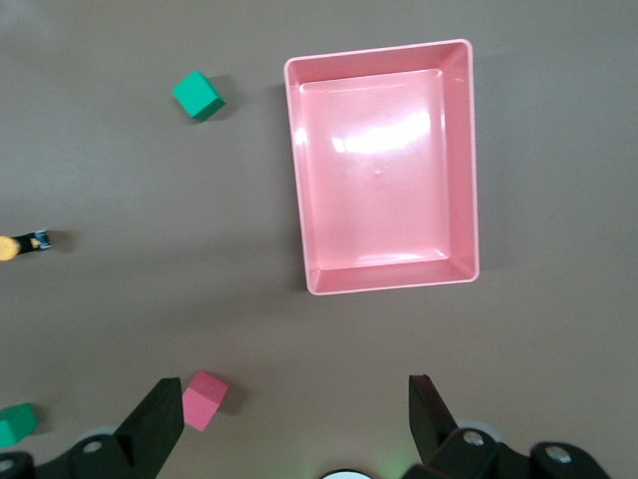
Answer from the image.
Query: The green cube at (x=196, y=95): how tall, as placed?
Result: Its top is 5.0 centimetres up.
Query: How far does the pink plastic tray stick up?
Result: Its top is 8.8 centimetres up.
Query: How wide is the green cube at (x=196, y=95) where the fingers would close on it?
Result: Something like 5.2 centimetres.
